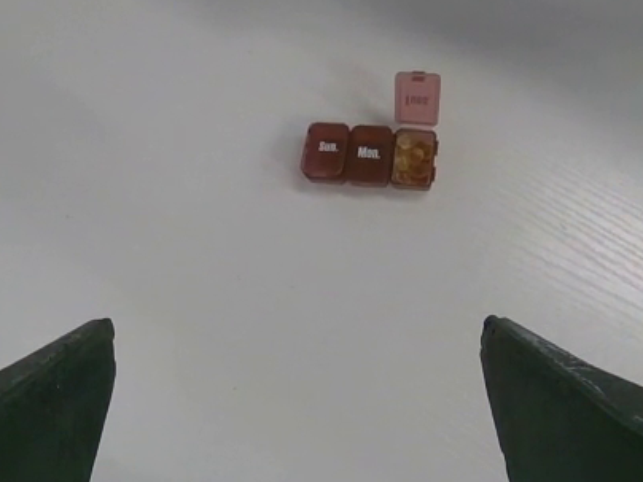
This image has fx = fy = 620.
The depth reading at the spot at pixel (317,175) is 41.0cm.
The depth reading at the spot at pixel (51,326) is 45.1cm.
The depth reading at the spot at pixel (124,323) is 44.1cm.
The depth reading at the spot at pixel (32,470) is 10.5cm.
